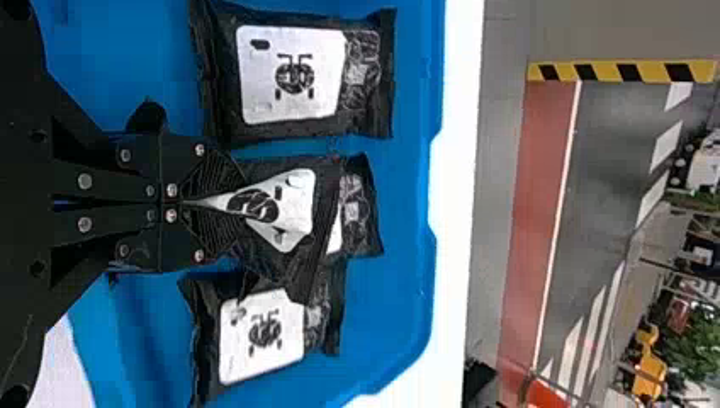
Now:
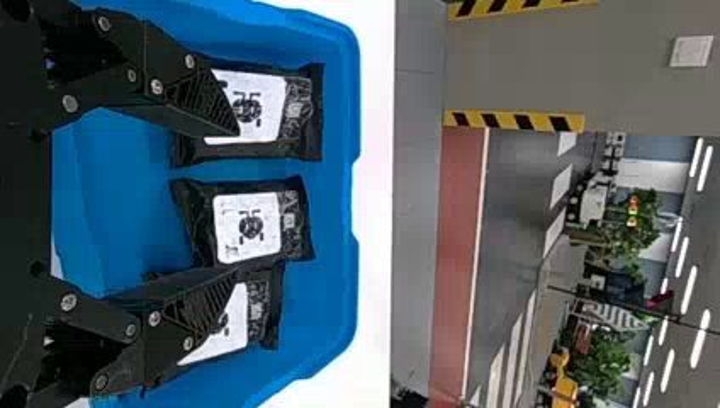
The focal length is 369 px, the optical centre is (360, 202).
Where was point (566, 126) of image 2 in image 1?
[688, 75]
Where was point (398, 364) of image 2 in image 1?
[468, 333]
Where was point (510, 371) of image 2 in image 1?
[587, 344]
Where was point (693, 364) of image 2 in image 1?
out of view
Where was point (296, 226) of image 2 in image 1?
[360, 218]
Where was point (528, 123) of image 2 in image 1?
[636, 73]
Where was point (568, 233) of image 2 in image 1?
[669, 200]
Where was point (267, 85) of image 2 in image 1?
[321, 44]
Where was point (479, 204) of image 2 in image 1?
[564, 168]
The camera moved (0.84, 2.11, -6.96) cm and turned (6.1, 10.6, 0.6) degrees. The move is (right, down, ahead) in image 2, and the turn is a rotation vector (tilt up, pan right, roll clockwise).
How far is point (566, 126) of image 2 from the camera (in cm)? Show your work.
Match in image 1: (688, 75)
Lens distortion: small
Without the rotation = (688, 75) rotated by (-6.1, -10.6, -0.6) degrees = (574, 128)
Disparity in x = 574 - 566 = 8 px, too small to triangulate
Estimated depth: about 195.5 cm
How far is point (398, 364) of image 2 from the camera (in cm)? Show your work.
Match in image 1: (468, 333)
Lens distortion: small
Without the rotation = (468, 333) rotated by (-6.1, -10.6, -0.6) degrees = (402, 373)
Disparity in y = 373 - 364 = 9 px, too small to triangulate
Estimated depth: about 241.3 cm
